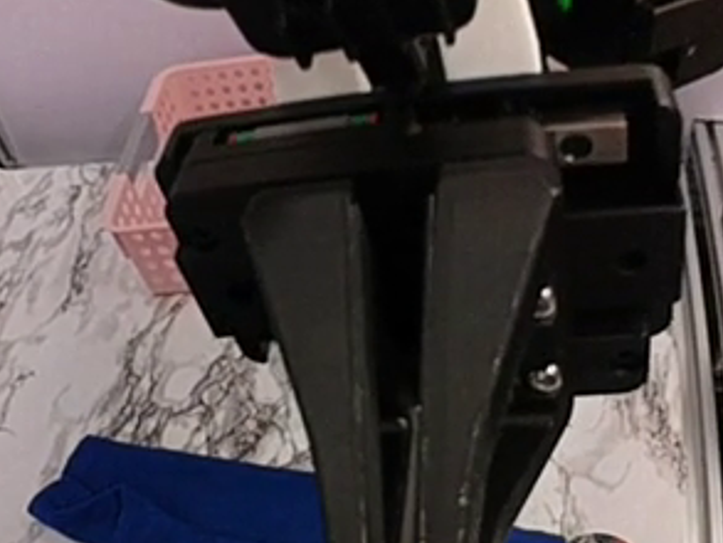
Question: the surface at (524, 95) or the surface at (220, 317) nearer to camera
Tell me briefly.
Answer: The surface at (524, 95).

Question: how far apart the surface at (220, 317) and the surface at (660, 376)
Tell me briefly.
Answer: Around 43.0 cm, point to point.

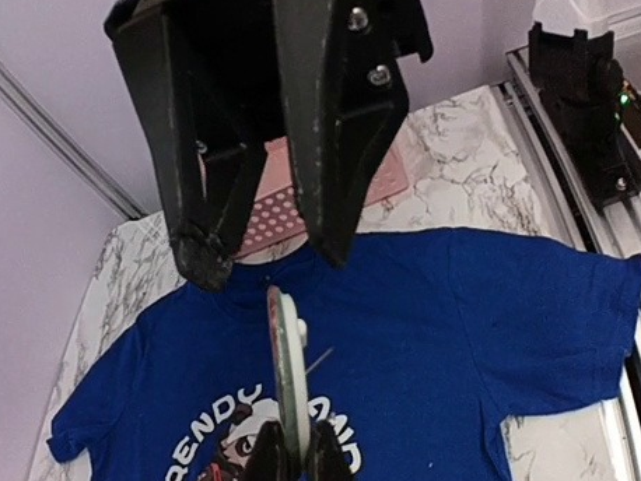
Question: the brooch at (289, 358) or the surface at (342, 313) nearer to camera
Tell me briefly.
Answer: The brooch at (289, 358).

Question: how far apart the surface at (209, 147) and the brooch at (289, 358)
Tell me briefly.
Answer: Around 9.0 cm, point to point.

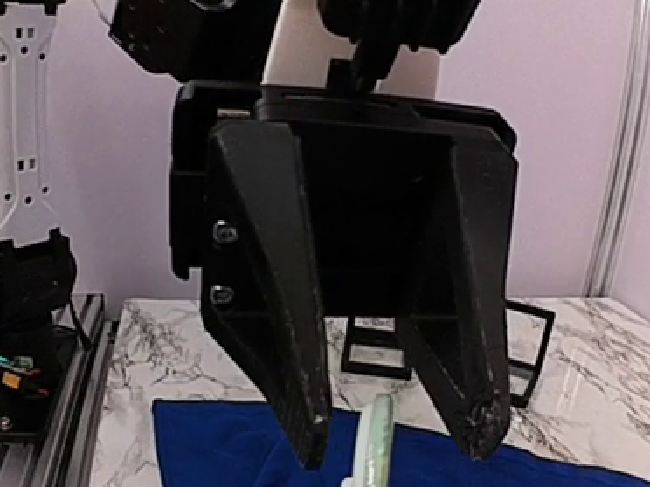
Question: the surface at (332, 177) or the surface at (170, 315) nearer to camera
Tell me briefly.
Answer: The surface at (332, 177).

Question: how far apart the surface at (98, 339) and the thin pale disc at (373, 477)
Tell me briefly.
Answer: Around 57.5 cm, point to point.

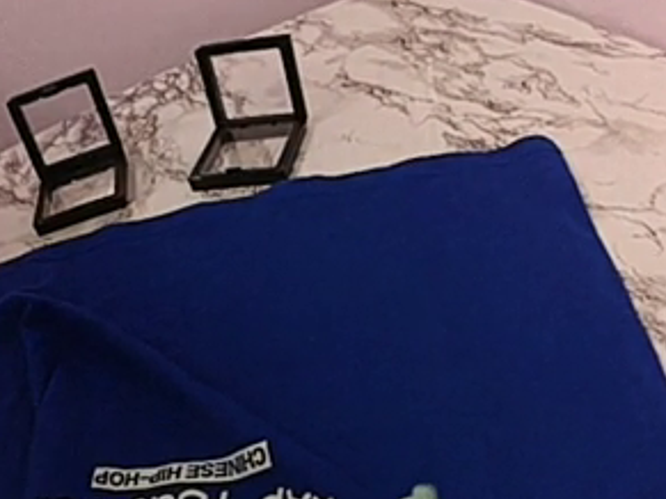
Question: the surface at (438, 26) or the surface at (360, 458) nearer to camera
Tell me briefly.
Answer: The surface at (360, 458).

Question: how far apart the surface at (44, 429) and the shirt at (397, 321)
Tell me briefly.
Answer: Around 18.6 cm, point to point.

